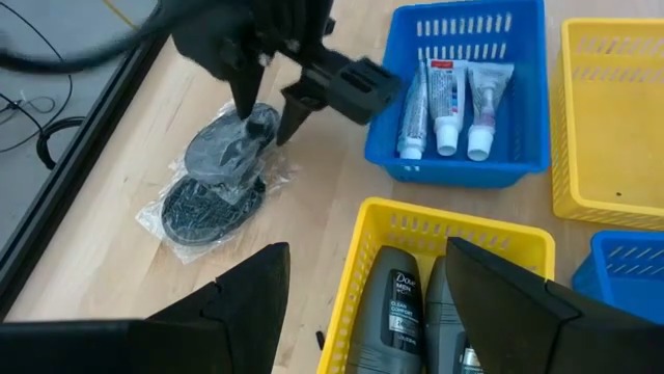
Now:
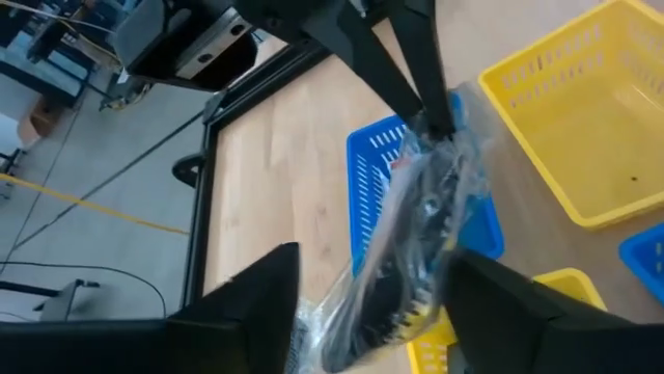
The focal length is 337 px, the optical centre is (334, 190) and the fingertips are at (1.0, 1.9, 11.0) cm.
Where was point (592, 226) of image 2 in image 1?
[581, 209]
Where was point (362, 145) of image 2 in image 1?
[410, 27]
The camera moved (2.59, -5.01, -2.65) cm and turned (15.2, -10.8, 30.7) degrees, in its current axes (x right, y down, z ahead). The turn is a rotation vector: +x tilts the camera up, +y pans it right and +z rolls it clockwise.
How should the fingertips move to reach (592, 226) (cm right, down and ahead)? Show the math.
Match in image 1: (581, 209)
Lens distortion: small
With the camera's turn undone = (581, 209) rotated by (-15.2, 10.8, -30.7) degrees = (686, 135)
Disparity in x = 686 − 592 = 94 px
Pixels from centre = 686 − 334 = 352 px
Depth = (focal length × move right − pixels from centre × move ahead) / disparity = (337 × 2.59 − 352 × (-2.65)) / 94 = (872.83 − (-932.8)) / 94 = 1805.63 / 94 = 19.2 cm
Right of the camera ≈ 14.9 cm
Down from the camera ≈ 2.1 cm
Offset = (right, down, depth) − fingertips = (14.9, 2.1, 19.2) − (1.0, 1.9, 11.0) = (13.9, 0.2, 8.2) cm
Between the fingers? no
